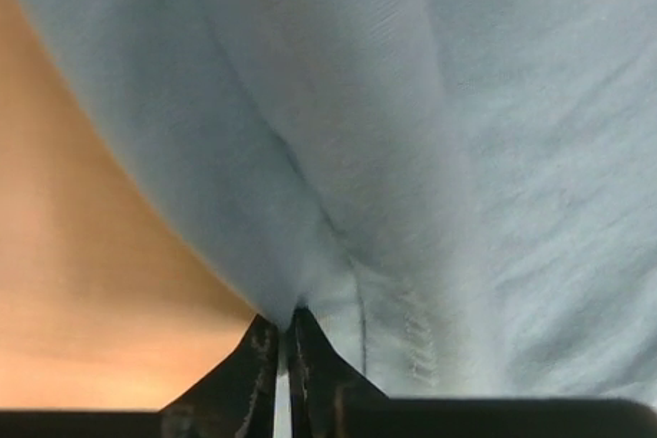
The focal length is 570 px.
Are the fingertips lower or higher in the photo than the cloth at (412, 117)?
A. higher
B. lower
B. lower
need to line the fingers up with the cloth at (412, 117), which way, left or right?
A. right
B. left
A. right
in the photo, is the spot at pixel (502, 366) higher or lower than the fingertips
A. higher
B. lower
B. lower
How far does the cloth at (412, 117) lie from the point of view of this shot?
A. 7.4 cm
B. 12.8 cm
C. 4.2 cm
B. 12.8 cm
